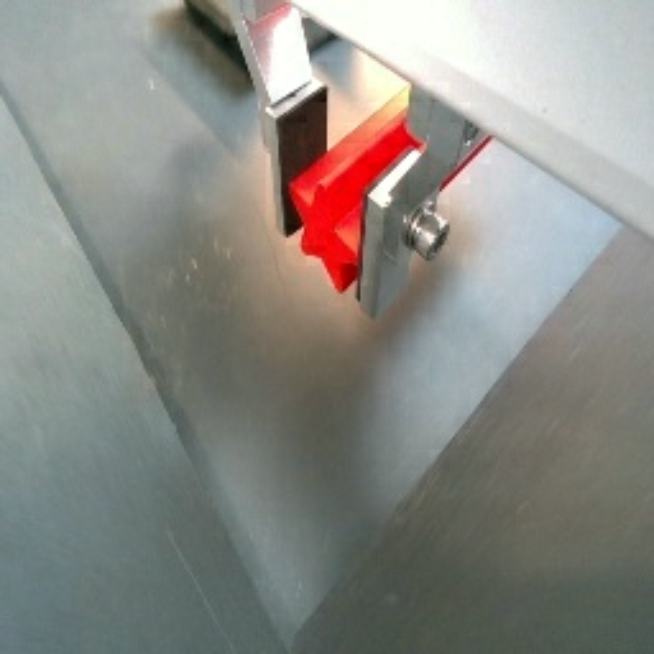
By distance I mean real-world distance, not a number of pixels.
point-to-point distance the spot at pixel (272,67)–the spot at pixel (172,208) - 12.0 cm
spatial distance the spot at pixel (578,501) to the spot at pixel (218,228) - 17.9 cm
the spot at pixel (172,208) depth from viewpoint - 22.0 cm
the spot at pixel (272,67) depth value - 12.1 cm
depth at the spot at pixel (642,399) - 11.0 cm
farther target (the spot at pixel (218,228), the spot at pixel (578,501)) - the spot at pixel (218,228)
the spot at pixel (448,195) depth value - 21.7 cm
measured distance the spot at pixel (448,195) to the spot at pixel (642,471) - 14.6 cm
